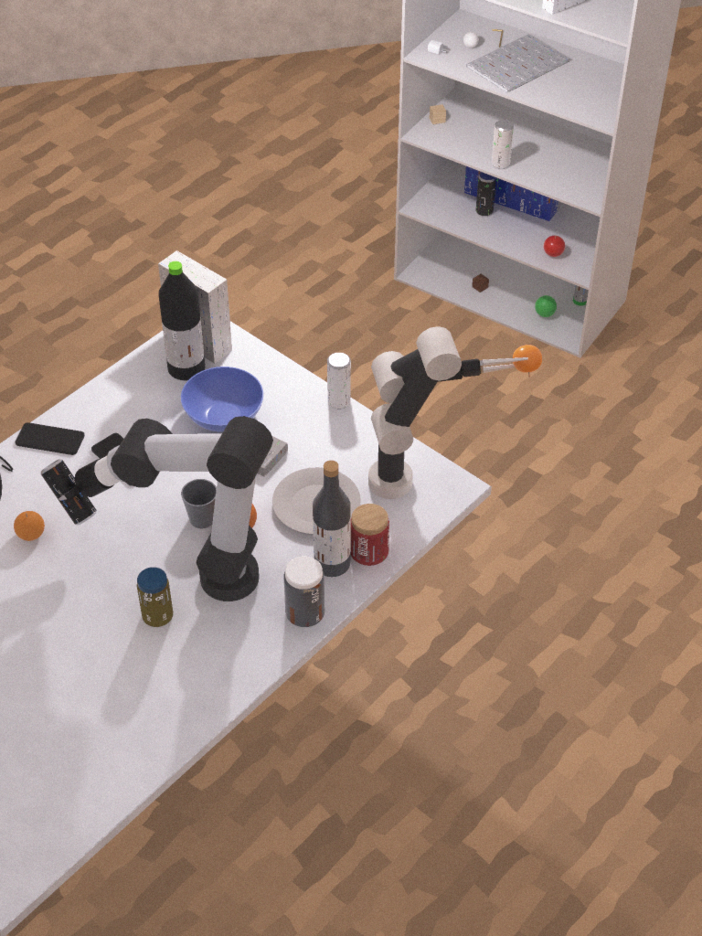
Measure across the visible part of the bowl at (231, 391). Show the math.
Actual span ~ 17.9 cm
Endpoints: (186, 413), (258, 380)
Span in the image = sqrt((258 - 186)**2 + (413 - 380)**2) = 79 px
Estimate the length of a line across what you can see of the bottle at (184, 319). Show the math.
Actual span ~ 8.6 cm
Endpoints: (161, 322), (200, 318)
Span in the image = sqrt((200 - 161)**2 + (322 - 318)**2) = 39 px
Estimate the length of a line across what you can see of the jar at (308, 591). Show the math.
Actual span ~ 7.7 cm
Endpoints: (284, 591), (324, 591)
Span in the image = 324 - 284 = 40 px
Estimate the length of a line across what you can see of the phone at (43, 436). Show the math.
Actual span ~ 14.3 cm
Endpoints: (19, 433), (80, 443)
Span in the image = sqrt((80 - 19)**2 + (443 - 433)**2) = 62 px
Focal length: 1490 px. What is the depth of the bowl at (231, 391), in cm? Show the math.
Depth = focal length * actual span / span in the image = 1490 * 17.9 / 79 = 337.6 cm
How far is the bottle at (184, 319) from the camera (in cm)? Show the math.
Depth = focal length * actual span / span in the image = 1490 * 8.6 / 39 = 328.6 cm
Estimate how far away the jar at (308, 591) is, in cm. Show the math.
Depth = focal length * actual span / span in the image = 1490 * 7.7 / 40 = 286.8 cm
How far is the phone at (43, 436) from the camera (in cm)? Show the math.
Depth = focal length * actual span / span in the image = 1490 * 14.3 / 62 = 343.7 cm
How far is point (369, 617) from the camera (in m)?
3.83
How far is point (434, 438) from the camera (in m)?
4.26
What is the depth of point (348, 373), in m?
3.34
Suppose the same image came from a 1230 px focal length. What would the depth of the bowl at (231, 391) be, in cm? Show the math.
Depth = focal length * actual span / span in the image = 1230 * 17.9 / 79 = 278.7 cm
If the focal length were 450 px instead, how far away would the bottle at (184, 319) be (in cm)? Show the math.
Depth = focal length * actual span / span in the image = 450 * 8.6 / 39 = 99.2 cm
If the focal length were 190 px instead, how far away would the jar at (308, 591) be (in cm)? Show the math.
Depth = focal length * actual span / span in the image = 190 * 7.7 / 40 = 36.6 cm
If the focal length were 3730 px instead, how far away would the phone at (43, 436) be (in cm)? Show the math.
Depth = focal length * actual span / span in the image = 3730 * 14.3 / 62 = 860.3 cm
